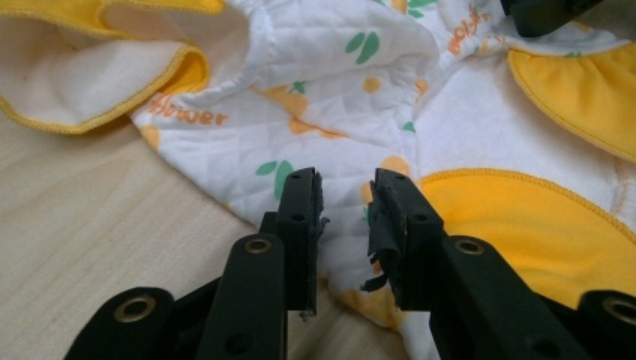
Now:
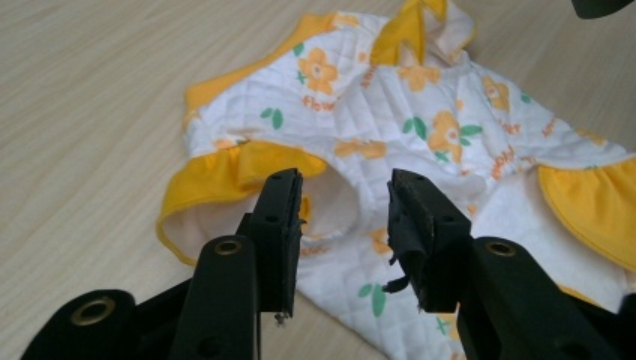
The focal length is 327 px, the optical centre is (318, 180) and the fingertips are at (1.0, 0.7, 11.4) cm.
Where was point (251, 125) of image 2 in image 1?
out of view
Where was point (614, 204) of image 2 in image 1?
[602, 95]
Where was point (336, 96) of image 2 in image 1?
out of view
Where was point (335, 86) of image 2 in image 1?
out of view
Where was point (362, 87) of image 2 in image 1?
out of view
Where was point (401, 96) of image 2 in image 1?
out of view
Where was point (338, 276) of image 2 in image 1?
[234, 153]
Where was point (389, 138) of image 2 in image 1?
out of view
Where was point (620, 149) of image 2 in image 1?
[609, 36]
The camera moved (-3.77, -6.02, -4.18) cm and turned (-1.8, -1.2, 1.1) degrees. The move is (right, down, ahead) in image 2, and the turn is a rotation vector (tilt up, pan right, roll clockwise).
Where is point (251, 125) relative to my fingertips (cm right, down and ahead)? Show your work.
In image 1: out of view, so can't triangulate
Estimated depth ≈ 17.4 cm
Right of the camera = (x - centre x) * depth / focal length = (251 - 318) * 17.4 / 327 = -3.6 cm
Down from the camera = (y - centre y) * depth / focal length = (125 - 180) * 17.4 / 327 = -2.9 cm
From the fingertips = (right, down, depth) - fingertips = (-3.6, -2.9, 17.4) - (1.0, 0.7, 11.4) = (-4.6, -3.6, 6.0) cm
If I closed now, would that point be between the fingertips? no
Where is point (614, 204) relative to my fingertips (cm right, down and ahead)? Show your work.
In image 1: (602, 95)
Lens distortion: small
Without the rotation = (602, 95) rotated by (1.8, 1.2, -1.1) degrees = (615, 77)
Disparity in y = 77 - 204 = -127 px
Pixels from centre = 77 - 180 = -103 px
Depth = (focal length * move down - pixels from centre * move ahead) / disparity = (327 * (-6.02) - (-103) * (-4.18)) / (-127) = (-1968.54 - 430.54) / (-127) = -2399.08 / (-127) = 18.9 cm
Right of the camera ≈ 17.3 cm
Down from the camera ≈ 1.4 cm
From the fingertips = (right, down, depth) - fingertips = (17.3, 1.4, 18.9) - (1.0, 0.7, 11.4) = (16.3, 0.7, 7.5) cm
If I closed now, would that point be between the fingertips? no
